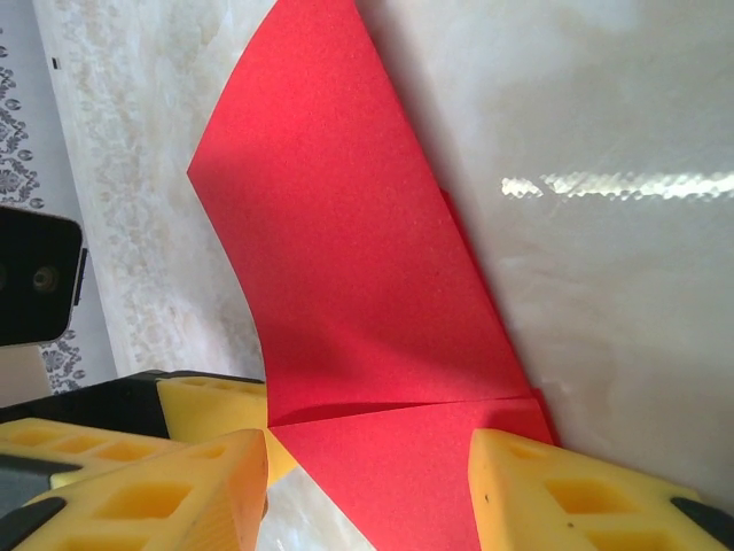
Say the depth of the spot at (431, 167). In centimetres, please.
About 9.4 cm.
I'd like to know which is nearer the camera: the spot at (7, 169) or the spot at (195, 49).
The spot at (195, 49).
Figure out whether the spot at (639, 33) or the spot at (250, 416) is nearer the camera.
The spot at (639, 33).
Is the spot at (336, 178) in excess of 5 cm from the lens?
Yep.
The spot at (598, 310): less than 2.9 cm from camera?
Nope.
